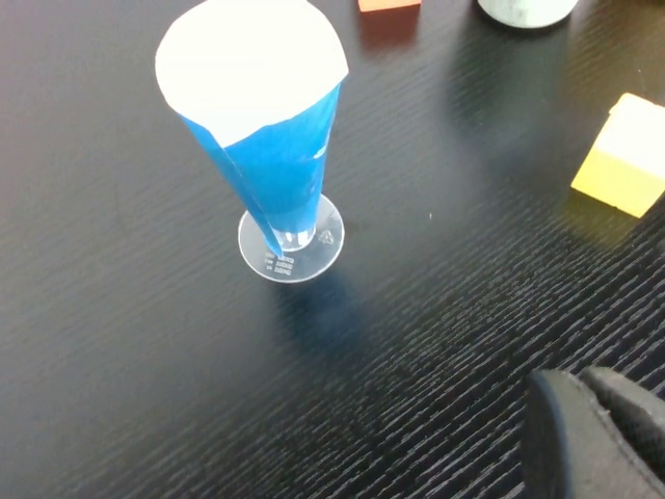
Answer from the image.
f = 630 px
Please tell me the depth of point (296,147) as seen from the camera. Use centimeters.
20.7 centimetres
between point (180,402) and point (542,177) which is further from camera
point (542,177)
Need depth of point (203,319) from the camera. Use centimeters.
29.7 centimetres
How far is point (203,319) from point (180,402)? Use centimeters.
3.9 centimetres
Work out how far point (130,337) is from the camera's viewpoint. Use centimeters.
29.5 centimetres
How far off is point (61,470) from whoever took this picture? Use centimeters.
26.9 centimetres
Estimate depth: point (270,224). Use centimeters.
27.0 centimetres
